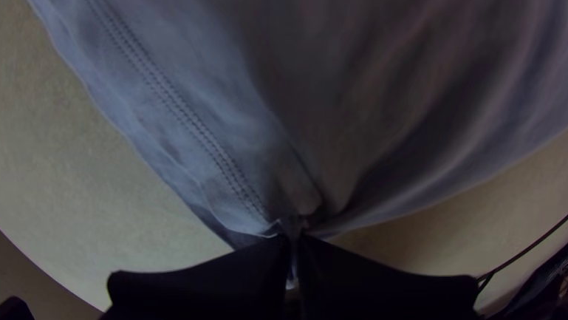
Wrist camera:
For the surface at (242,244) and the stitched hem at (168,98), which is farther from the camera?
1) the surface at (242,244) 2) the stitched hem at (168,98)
1)
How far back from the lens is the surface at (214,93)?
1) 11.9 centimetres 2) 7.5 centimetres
2)
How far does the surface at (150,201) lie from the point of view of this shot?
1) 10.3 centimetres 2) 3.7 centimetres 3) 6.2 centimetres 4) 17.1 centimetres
1)
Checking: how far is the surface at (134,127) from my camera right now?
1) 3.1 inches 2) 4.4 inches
1)
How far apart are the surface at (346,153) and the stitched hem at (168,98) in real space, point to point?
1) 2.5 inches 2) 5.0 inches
1)
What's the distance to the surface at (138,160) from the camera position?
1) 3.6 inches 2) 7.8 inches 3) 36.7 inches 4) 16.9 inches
1)
